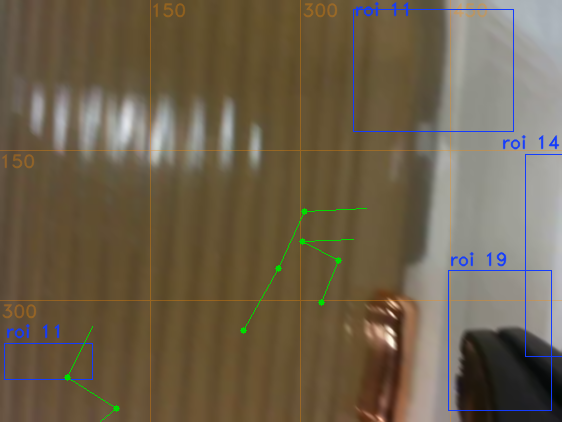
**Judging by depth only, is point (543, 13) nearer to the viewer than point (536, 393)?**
no

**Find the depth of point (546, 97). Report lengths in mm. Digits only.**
271

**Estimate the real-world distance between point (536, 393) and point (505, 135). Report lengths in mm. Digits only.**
183

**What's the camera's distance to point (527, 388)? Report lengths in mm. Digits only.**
114

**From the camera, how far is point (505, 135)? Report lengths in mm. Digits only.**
268

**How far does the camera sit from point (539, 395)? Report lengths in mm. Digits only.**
111

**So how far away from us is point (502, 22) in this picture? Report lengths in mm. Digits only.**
289

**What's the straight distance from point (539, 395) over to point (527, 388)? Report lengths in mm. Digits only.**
3

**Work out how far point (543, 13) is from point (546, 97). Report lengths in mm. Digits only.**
44

